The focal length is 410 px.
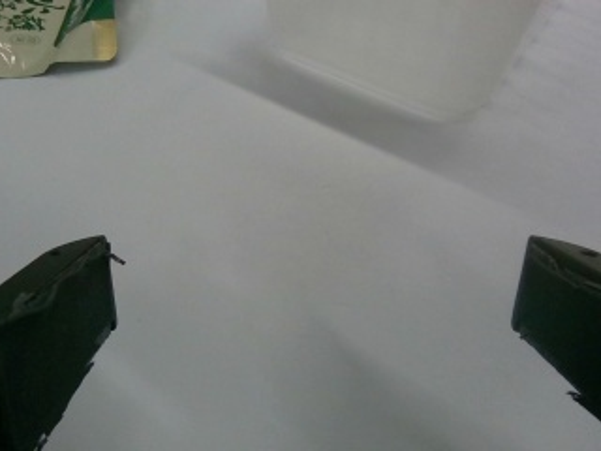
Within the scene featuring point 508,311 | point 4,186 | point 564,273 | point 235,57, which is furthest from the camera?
point 235,57

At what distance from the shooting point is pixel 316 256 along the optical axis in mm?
167

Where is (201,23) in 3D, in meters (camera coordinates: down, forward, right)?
(-0.135, 0.269, -0.066)

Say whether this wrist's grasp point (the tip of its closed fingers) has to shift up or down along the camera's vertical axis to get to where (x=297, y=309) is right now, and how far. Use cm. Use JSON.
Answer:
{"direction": "down", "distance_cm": 2.3}

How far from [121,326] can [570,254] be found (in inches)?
5.55

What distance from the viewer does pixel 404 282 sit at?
6.31 inches

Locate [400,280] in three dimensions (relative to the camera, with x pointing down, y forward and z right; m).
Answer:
(0.022, 0.161, 0.039)

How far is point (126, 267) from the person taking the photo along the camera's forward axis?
0.536 ft

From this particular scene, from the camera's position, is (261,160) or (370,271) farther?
(261,160)

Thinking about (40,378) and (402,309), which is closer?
(40,378)

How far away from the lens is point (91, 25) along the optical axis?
23.6cm

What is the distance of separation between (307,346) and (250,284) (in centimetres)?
3.3

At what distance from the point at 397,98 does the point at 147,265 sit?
0.496ft

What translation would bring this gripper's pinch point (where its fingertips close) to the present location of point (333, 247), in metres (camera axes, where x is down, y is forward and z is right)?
(0.000, 0.057, 0.011)

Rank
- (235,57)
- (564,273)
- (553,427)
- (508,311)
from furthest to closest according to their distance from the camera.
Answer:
(235,57) → (508,311) → (553,427) → (564,273)

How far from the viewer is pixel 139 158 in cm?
19.8

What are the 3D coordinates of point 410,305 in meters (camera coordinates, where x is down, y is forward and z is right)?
(0.030, 0.155, 0.041)

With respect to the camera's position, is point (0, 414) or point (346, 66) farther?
point (346, 66)

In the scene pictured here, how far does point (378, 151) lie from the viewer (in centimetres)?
20.0

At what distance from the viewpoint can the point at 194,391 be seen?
13.6 cm

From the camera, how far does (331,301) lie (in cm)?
15.6

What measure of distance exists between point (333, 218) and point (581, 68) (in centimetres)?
17.8

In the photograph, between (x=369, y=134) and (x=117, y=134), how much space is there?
0.130 m

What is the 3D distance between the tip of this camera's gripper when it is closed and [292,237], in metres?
0.060

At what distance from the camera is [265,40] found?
0.839 feet

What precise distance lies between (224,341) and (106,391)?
0.143ft

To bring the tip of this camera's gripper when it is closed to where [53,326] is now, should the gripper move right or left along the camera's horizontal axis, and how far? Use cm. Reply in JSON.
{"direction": "left", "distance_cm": 4.3}
